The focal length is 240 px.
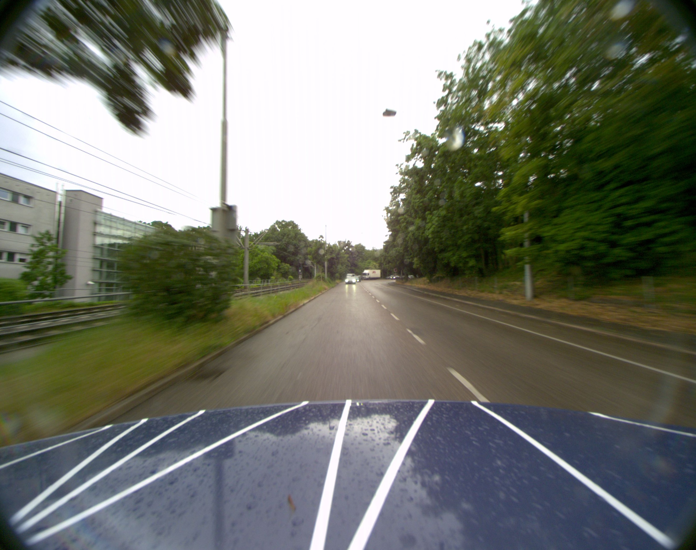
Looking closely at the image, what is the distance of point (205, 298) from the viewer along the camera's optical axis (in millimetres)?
5430

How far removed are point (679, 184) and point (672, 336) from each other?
536 centimetres

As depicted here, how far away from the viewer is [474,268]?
1908 cm

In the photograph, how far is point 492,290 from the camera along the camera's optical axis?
16221mm

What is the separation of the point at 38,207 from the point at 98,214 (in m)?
4.96

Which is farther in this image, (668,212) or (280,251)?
(280,251)

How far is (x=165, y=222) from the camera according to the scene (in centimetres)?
7224

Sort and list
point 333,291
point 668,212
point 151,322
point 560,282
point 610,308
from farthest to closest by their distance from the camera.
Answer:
point 333,291, point 560,282, point 610,308, point 668,212, point 151,322

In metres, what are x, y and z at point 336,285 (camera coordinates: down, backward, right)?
(1.24, -37.76, -1.94)

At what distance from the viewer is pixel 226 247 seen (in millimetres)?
6329

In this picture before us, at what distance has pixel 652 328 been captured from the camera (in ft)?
22.3

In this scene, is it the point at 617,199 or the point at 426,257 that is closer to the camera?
the point at 617,199

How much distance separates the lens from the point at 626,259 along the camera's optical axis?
804 cm

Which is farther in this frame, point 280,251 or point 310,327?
point 280,251

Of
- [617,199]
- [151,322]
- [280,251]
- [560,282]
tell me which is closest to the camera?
[151,322]

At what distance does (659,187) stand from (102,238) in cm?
4525

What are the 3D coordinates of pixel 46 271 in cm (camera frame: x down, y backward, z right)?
(-52, -2094, -2593)

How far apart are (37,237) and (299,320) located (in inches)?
1092

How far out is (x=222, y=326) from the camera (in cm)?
626

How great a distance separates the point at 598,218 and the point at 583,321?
3.56 m

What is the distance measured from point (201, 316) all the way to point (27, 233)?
31476 mm

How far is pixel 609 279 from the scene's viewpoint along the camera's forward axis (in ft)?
32.6

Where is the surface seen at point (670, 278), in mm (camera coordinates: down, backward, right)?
(27, -8165, 10721)
